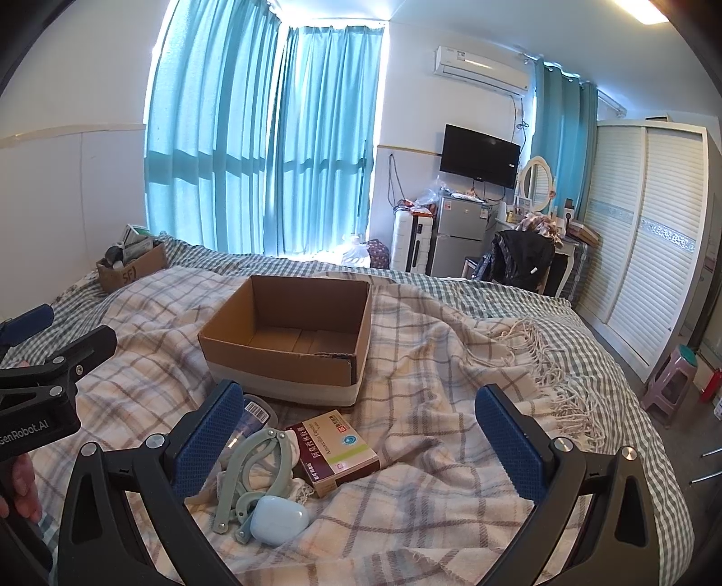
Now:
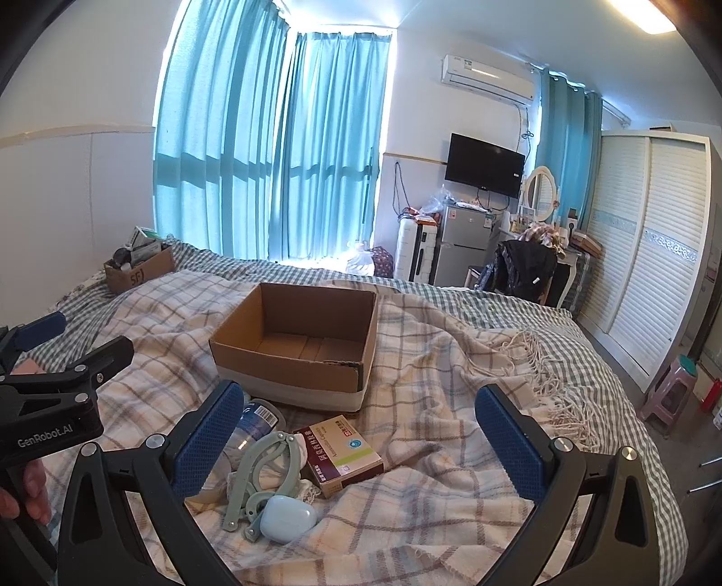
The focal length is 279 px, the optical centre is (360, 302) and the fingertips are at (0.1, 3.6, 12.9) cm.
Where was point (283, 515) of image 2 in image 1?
[274, 516]
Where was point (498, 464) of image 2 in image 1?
[499, 461]
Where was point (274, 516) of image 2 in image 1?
[265, 517]
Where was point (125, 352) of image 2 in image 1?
[105, 343]
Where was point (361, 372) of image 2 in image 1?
[354, 364]
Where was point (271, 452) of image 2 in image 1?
[261, 450]
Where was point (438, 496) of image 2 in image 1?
[437, 495]
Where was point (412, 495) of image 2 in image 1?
[409, 494]
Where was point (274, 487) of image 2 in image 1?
[265, 487]
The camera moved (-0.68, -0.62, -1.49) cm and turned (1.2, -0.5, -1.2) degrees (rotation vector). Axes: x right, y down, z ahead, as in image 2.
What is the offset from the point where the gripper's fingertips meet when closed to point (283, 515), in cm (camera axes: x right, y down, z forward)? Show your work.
Match in image 1: (274, 516)
Lens distortion: too large to triangulate
Depth by eye ≈ 18.7 cm
Right of the camera ≈ -6.9 cm
Down from the camera ≈ 18.9 cm
Offset = (right, down, depth) - fingertips = (-6.9, 18.9, 18.7) - (0.1, 3.6, 12.9) = (-7.0, 15.3, 5.8) cm
Between the fingers? no
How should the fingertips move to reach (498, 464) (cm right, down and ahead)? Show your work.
Match in image 1: (499, 461)
Lens distortion: too large to triangulate
Depth by eye ≈ 23.2 cm
Right of the camera ≈ 14.6 cm
Down from the camera ≈ 17.1 cm
Offset = (right, down, depth) - fingertips = (14.6, 17.1, 23.2) - (0.1, 3.6, 12.9) = (14.5, 13.5, 10.3) cm
Between the fingers? no
